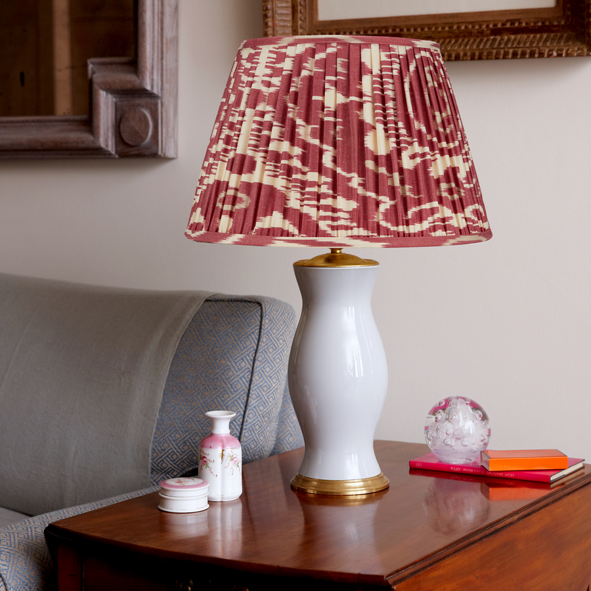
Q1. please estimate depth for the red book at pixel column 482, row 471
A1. 1.55 m

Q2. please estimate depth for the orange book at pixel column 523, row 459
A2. 1.54 m

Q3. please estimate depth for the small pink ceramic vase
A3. 1.46 m

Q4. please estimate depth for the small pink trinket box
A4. 1.41 m

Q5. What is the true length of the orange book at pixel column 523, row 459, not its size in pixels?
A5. 0.12 m

